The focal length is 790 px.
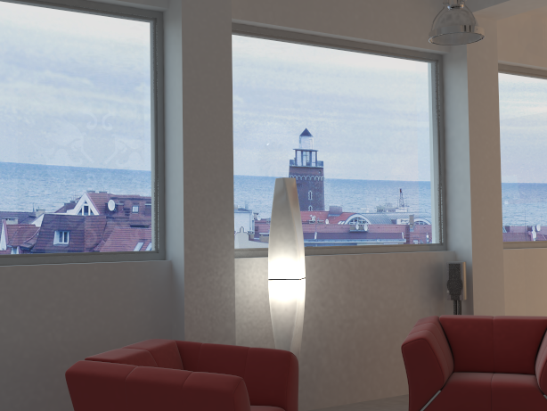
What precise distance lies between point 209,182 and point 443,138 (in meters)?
2.64

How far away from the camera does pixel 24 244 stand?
5166mm

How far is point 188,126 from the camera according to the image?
18.0 feet

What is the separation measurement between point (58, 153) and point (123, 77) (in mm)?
732

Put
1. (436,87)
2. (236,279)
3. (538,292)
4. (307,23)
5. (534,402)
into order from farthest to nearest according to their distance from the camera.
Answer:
1. (538,292)
2. (436,87)
3. (307,23)
4. (236,279)
5. (534,402)

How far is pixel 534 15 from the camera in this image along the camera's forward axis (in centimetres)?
781

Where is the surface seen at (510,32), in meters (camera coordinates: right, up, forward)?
(2.30, 1.67, 7.62)

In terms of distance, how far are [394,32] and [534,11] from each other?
5.75ft

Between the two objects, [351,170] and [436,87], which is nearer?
[351,170]

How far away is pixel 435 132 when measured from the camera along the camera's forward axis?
7203 mm

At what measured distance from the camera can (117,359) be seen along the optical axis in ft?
13.7

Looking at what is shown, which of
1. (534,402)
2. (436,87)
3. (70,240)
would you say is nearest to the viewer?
(534,402)

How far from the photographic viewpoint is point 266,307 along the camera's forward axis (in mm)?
6002

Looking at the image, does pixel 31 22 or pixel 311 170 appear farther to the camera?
pixel 311 170

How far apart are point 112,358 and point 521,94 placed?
533 centimetres

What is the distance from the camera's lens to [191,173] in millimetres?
5478

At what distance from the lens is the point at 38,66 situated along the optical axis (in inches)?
207

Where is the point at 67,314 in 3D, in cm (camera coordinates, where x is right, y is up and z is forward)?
(-135, -71, 517)

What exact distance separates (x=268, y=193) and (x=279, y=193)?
20.8 inches

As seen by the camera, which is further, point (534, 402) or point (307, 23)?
point (307, 23)

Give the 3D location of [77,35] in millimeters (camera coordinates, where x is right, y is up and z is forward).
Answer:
(-1346, 1166, 5409)

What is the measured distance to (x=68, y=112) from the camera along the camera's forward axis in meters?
5.36

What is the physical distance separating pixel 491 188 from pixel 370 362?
194 cm
